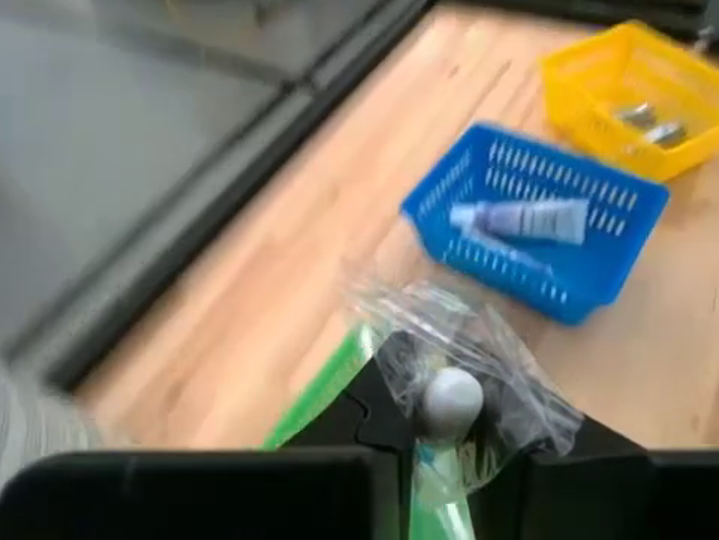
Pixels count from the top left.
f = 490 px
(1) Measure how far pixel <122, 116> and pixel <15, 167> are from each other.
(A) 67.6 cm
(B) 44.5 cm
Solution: B
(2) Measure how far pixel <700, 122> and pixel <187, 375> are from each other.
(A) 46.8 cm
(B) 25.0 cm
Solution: A
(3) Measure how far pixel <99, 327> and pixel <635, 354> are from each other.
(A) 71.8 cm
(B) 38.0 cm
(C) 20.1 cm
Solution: B
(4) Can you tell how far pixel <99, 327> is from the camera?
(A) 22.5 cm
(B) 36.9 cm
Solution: B
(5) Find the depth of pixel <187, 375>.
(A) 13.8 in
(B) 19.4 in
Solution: A
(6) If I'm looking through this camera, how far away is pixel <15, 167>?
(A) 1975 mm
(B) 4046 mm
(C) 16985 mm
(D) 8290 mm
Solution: A
